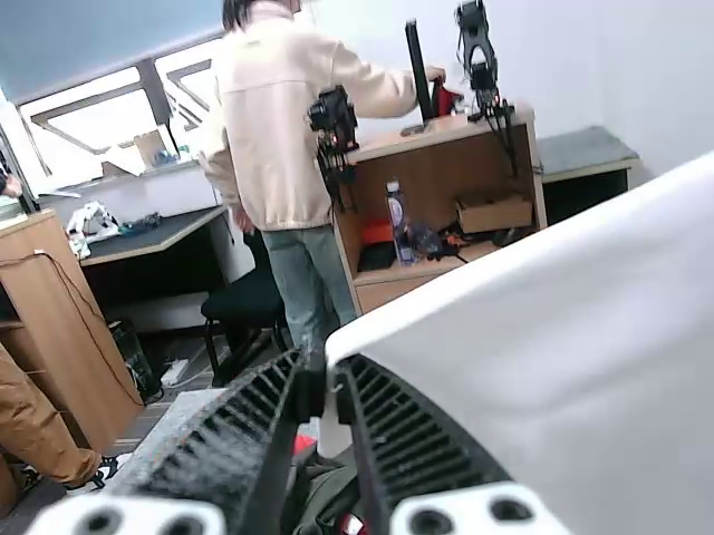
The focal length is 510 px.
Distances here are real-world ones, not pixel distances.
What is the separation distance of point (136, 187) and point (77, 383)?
91.7 centimetres

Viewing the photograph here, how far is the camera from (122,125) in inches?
92.76

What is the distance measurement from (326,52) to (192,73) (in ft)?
3.710

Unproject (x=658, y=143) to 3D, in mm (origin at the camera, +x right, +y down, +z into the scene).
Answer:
(1087, -417, 1775)

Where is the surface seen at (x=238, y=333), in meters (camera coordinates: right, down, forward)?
(-0.476, 0.313, 2.245)

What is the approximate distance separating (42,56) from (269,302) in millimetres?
1563

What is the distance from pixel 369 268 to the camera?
1.534 m

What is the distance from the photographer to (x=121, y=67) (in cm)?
222.9

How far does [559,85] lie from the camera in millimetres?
1806

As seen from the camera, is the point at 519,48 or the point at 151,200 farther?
the point at 151,200

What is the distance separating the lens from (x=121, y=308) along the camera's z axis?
2.431m

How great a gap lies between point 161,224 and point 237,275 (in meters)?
0.401

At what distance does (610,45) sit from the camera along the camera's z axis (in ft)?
5.601

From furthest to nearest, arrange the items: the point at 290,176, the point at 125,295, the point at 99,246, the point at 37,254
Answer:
the point at 125,295 → the point at 99,246 → the point at 37,254 → the point at 290,176

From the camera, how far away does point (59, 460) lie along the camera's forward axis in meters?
1.534

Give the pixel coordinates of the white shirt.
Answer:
[557,369]

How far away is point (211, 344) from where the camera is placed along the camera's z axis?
2.089m

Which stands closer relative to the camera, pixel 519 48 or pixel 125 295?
pixel 519 48
